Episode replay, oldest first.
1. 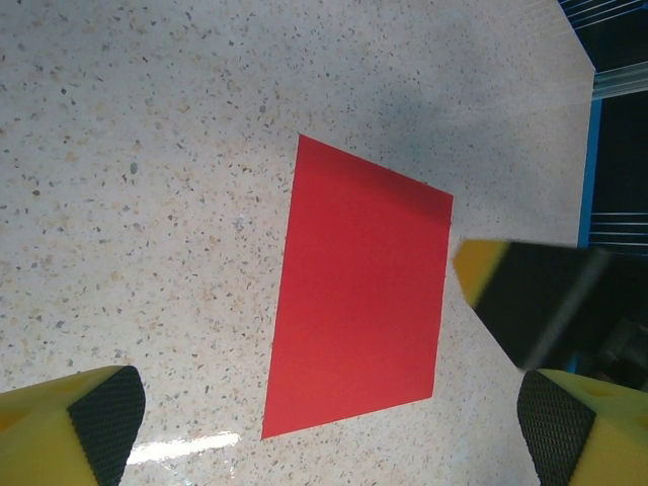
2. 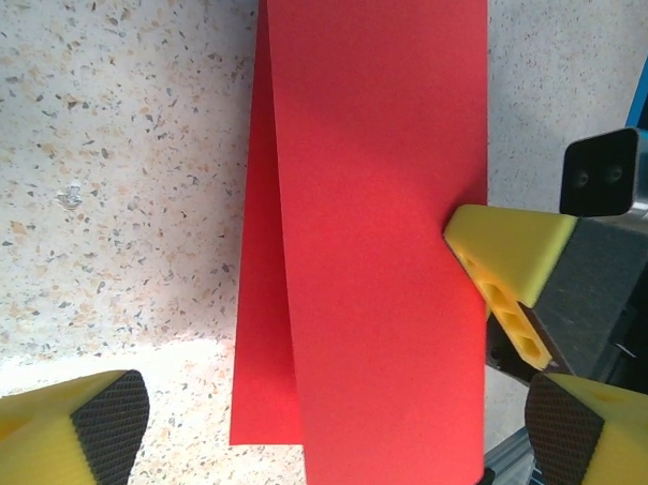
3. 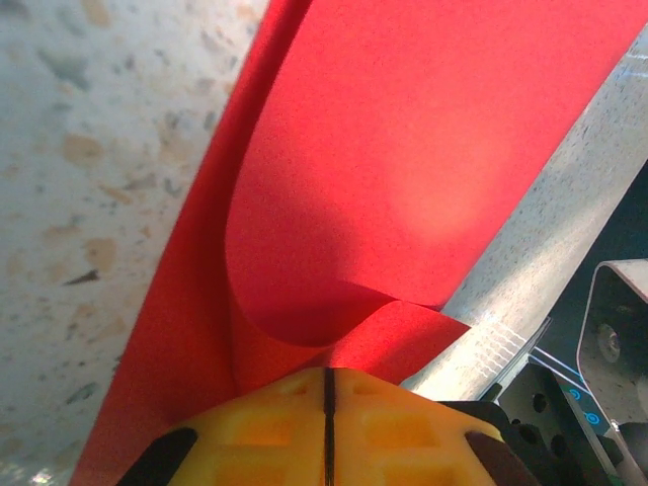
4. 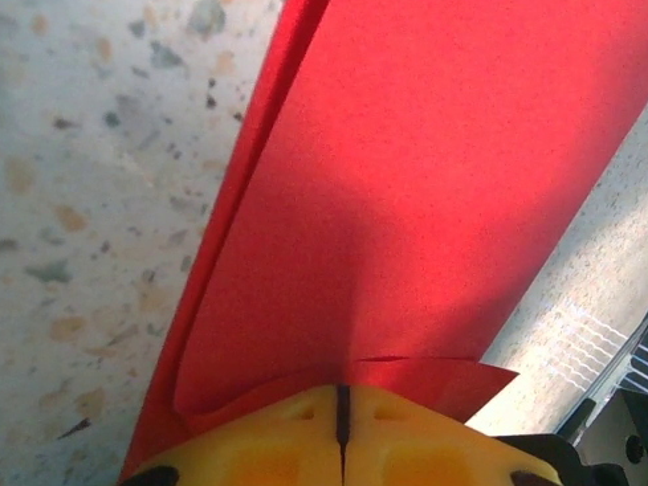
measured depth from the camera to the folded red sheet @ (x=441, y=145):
7.9 cm
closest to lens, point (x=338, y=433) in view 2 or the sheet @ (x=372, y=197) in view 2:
the sheet @ (x=372, y=197) in view 2
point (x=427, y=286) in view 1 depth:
36.5 cm
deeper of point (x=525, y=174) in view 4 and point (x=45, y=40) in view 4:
point (x=525, y=174) in view 4
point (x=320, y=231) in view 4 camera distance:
7.0 cm
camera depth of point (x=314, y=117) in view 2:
12.2 cm
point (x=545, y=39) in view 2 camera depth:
34.9 cm
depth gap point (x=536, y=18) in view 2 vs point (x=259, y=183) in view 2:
14.2 cm
